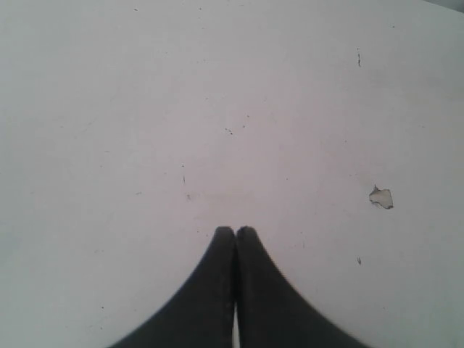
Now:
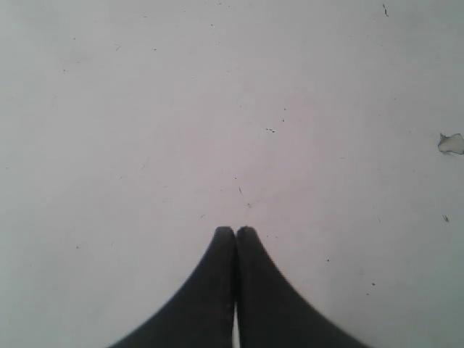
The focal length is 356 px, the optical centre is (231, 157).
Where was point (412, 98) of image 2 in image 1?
[360, 146]
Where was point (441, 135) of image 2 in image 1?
[375, 187]
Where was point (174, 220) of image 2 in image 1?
[107, 190]
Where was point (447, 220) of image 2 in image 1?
[360, 263]
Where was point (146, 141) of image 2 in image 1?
[100, 99]
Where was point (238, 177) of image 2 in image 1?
[186, 167]
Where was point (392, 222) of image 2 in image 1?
[314, 251]
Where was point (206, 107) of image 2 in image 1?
[172, 87]
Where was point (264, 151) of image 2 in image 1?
[217, 150]
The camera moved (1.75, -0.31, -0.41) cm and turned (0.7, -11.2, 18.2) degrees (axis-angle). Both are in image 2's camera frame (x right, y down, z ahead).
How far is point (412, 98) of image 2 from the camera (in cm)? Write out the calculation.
In image 1: (360, 146)
Lens distortion: small
Without the rotation = (360, 146) rotated by (-0.7, 11.2, -18.2) degrees = (434, 94)
Parallax in x = 434 − 412 = 22 px
Pixels from centre = 434 − 231 = 203 px
Depth = (focal length × move right − pixels from centre × move ahead) / parallax = (356 × 1.75 − 203 × (-0.41)) / 22 = (623 − (-83.23)) / 22 = 706.23 / 22 = 32.1 cm
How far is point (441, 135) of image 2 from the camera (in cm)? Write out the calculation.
In image 1: (375, 187)
Lens distortion: small
Without the rotation = (375, 187) rotated by (-0.7, 11.2, -18.2) degrees = (466, 131)
Parallax in x = 466 − 441 = 25 px
Pixels from centre = 466 − 231 = 235 px
Depth = (focal length × move right − pixels from centre × move ahead) / parallax = (356 × 1.75 − 235 × (-0.41)) / 25 = (623 − (-96.35)) / 25 = 719.35 / 25 = 28.8 cm
